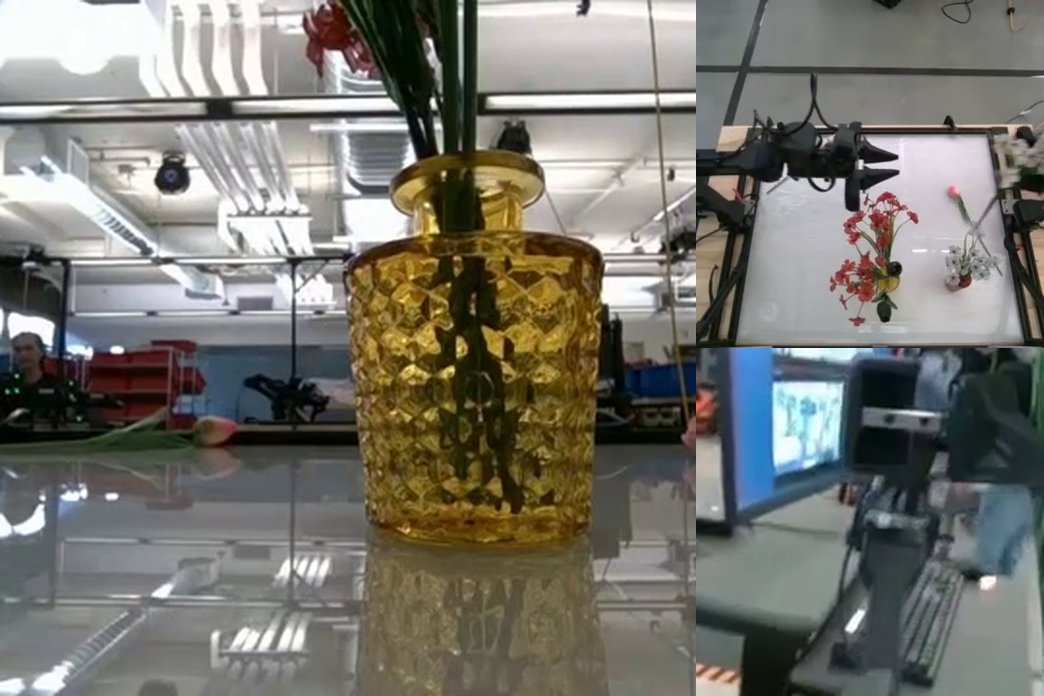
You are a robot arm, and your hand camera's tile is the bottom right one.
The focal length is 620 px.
### Which is the far one, point x=1025, y=622 or the monitor near x=800, y=370?
Point x=1025, y=622.

### Need the farther of point x=756, y=656 and point x=814, y=562 from the camera.
Point x=814, y=562.

### How far does the camera sit from point x=721, y=585, in centimeters?
93.6 cm.

### Between the monitor near x=800, y=370 and point x=777, y=529, what's the distance, in centimeters?
33.0 cm.

### how much further back is point x=835, y=475 compared to point x=772, y=441
Give it in centimeters.
25.2 cm.

### Estimate depth: point x=777, y=529. Give it in centimeters.
120.7 cm.

### Point x=756, y=656 from point x=772, y=441, distance, in centimeters?
31.0 cm.

